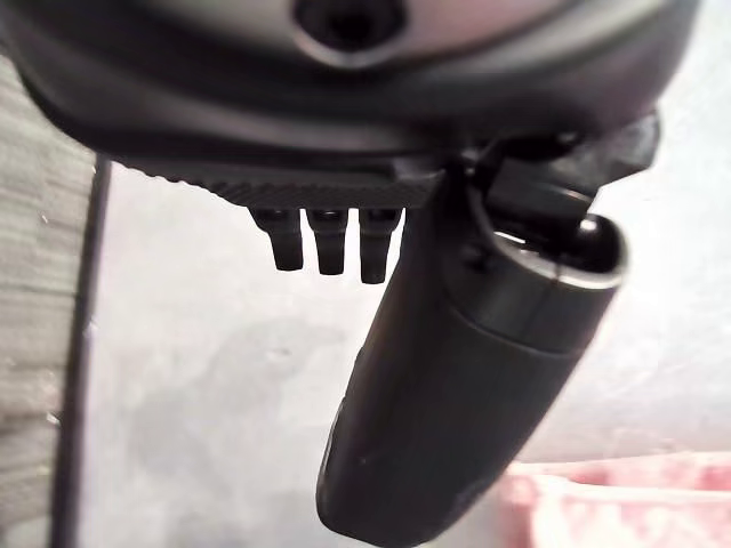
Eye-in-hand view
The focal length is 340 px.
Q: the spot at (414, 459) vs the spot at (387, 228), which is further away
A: The spot at (387, 228).
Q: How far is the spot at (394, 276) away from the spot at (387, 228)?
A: About 0.078 m apart.
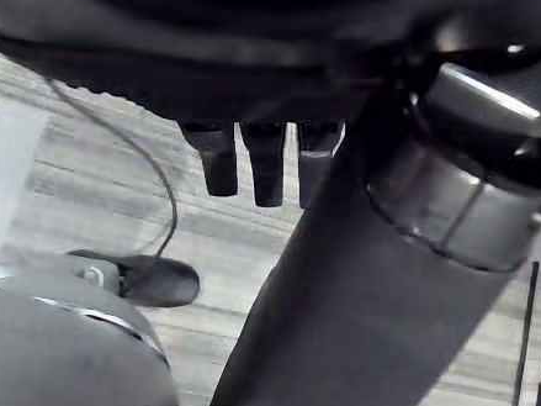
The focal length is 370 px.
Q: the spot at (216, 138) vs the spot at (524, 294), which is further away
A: The spot at (524, 294).
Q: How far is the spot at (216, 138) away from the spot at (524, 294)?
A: About 0.863 m apart.
